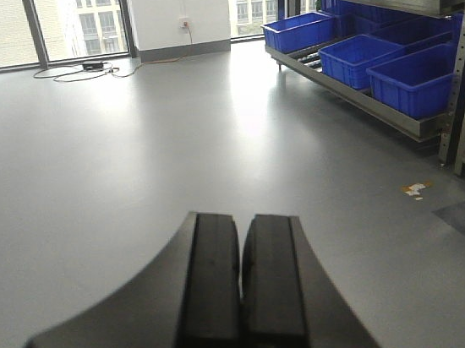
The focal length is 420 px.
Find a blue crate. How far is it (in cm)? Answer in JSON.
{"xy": [344, 64], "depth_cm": 228.6}
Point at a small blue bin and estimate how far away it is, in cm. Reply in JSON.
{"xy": [427, 68], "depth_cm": 215.9}
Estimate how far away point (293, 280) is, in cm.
9.4
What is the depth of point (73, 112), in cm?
294.8
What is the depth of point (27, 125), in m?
2.79
